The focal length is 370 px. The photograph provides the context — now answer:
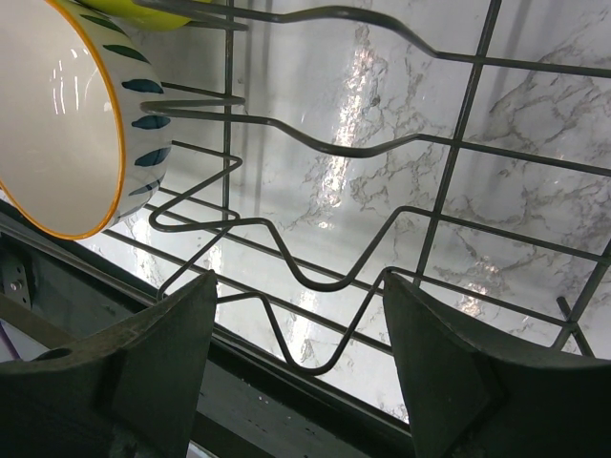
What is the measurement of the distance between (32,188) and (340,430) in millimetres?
244

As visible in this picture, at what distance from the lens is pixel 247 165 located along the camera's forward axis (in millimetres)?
218

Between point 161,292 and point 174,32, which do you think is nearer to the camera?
point 174,32

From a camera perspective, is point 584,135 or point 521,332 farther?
point 521,332

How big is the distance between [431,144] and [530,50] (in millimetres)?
49

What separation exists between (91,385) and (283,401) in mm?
237

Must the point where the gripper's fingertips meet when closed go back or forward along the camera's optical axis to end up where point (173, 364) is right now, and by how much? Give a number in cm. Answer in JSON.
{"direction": "back", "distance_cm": 4.9}

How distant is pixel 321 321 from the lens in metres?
0.23

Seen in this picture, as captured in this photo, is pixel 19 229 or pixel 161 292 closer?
pixel 161 292

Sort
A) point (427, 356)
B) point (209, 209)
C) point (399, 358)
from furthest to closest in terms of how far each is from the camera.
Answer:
point (209, 209) > point (399, 358) > point (427, 356)

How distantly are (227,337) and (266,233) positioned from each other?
10.2 cm

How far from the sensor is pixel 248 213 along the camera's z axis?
9.05 inches

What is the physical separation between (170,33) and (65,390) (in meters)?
0.21

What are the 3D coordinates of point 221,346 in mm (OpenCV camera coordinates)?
(-65, 92, 294)

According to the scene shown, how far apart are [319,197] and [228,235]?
72mm

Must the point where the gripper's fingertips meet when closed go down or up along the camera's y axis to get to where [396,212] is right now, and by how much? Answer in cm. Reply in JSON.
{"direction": "up", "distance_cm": 3.0}

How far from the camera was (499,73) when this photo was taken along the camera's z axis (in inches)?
5.77

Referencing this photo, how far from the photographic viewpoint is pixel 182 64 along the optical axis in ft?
0.70

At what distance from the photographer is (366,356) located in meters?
0.23

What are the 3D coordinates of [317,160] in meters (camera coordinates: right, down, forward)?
(0.007, -0.036, 0.196)

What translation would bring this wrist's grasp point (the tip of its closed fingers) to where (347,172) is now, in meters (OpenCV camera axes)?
(0.025, -0.050, 0.042)

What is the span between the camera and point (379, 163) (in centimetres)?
18.2

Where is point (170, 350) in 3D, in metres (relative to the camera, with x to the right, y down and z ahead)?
(-0.035, 0.032, 0.098)

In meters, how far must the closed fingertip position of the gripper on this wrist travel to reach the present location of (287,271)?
0.08

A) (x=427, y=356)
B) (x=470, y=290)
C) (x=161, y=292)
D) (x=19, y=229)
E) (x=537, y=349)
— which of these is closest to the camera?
(x=537, y=349)

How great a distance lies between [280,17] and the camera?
0.18 meters

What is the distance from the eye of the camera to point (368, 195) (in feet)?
0.62
